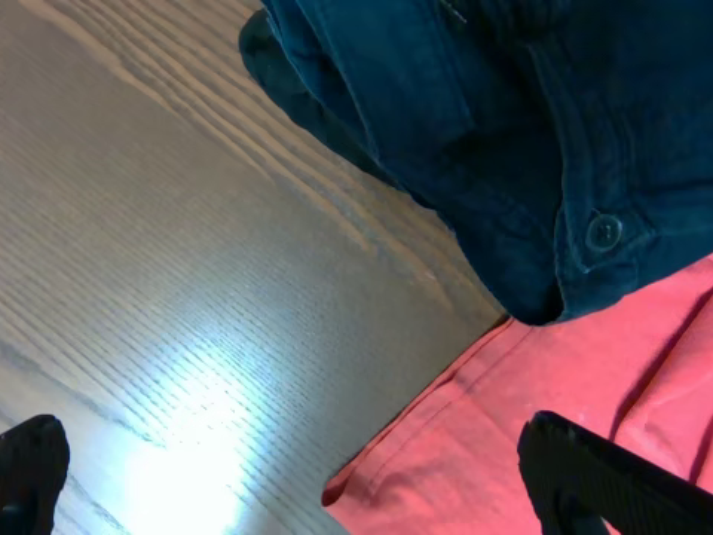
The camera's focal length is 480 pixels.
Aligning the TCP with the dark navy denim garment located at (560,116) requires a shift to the right.
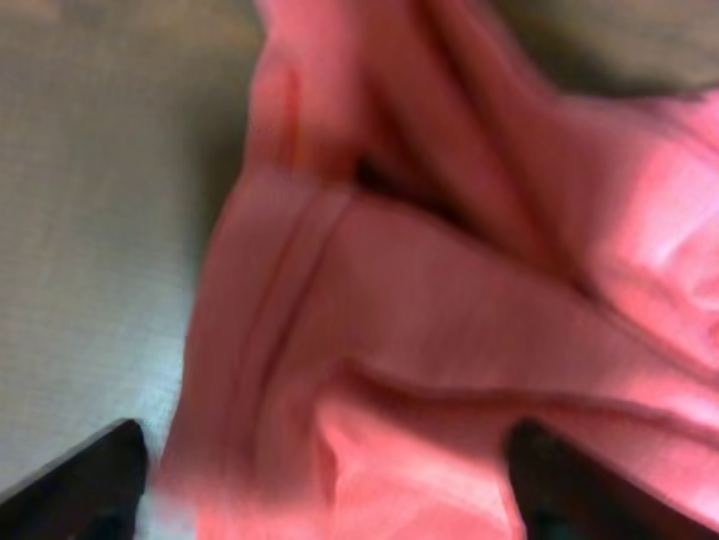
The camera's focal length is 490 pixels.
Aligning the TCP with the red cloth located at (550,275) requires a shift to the right.
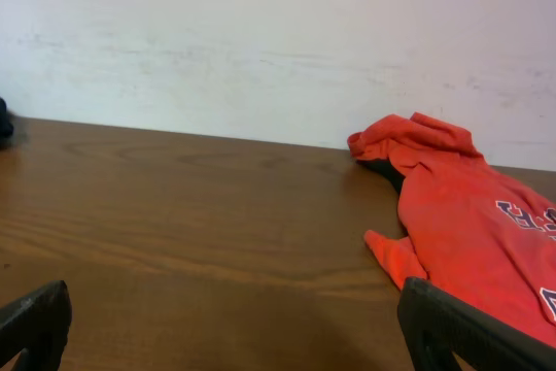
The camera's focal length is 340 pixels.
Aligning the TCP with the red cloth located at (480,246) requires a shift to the right.
